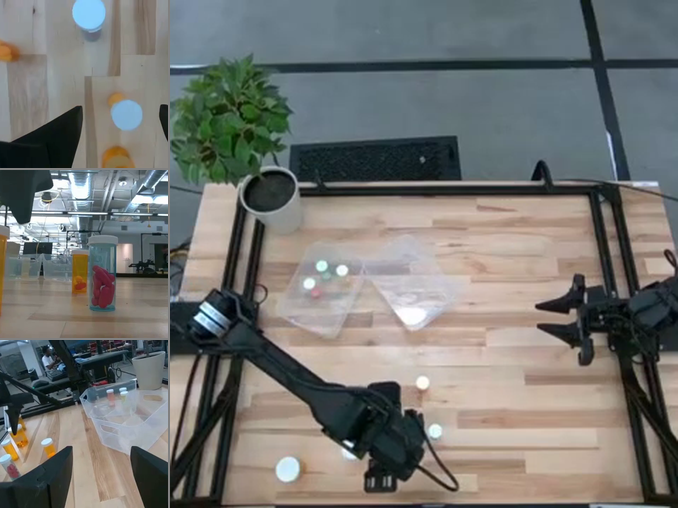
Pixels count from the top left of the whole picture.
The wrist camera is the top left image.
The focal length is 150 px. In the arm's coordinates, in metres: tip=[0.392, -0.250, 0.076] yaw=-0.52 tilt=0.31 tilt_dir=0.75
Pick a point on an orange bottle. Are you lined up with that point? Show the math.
Orange bottle: pixel (126, 114)
Where the gripper would land: (117, 108)
Error right in the picture ~ 0.007 m
Error up in the picture ~ -0.005 m
Picture right, in the arm's axes = (cos(yaw), sin(yaw)) = (cos(-0.52), sin(-0.52)) = (0.868, -0.497)
Picture up, in the arm's axes = (-sin(yaw), cos(yaw)) = (0.497, 0.868)
Move = error right * picture right + error up * picture up = 0.007 * (0.868, -0.497) + (-0.005) * (0.497, 0.868) = (0.004, -0.008) m
Goal = tip + move = (0.392, -0.250) + (0.004, -0.008) = (0.396, -0.258) m
Distance to move = sqrt(0.004**2 + (-0.008)**2) = 0.009 m
Lined up (within 0.02 m)? 0.009 < 0.02, so yes
